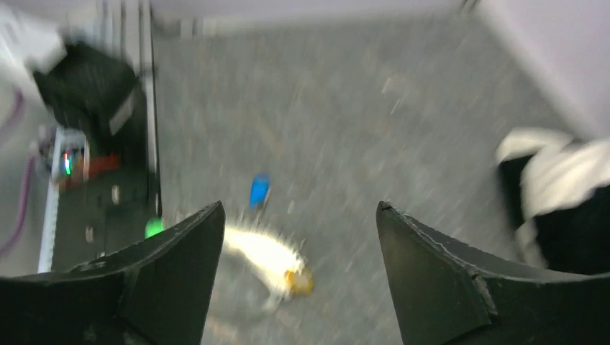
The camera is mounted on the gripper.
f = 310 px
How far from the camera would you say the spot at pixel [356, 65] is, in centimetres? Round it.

57 cm

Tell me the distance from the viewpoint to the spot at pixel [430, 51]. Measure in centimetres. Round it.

61 cm

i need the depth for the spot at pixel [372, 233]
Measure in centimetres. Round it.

41 cm

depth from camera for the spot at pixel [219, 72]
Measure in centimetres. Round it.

52 cm

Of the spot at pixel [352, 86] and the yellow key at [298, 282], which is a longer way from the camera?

The spot at pixel [352, 86]

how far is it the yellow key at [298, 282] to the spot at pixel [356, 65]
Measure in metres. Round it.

0.40 m

